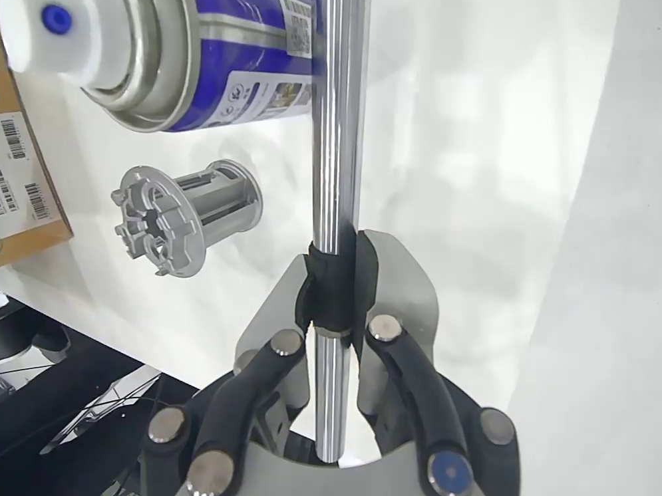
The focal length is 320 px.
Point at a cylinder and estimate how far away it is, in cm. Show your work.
Position in the image: (187, 215)
Endpoints: (184, 176), (192, 276)
Size in pixels = √((192 - 184)² + (276 - 176)²) = 100 px
Real size ≈ 5.0 cm
Distance = focal length · real size / size in pixels = 320 · 5.0 / 100 = 16.0 cm
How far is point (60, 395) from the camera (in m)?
0.735
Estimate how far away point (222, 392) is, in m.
0.070
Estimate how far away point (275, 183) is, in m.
0.182
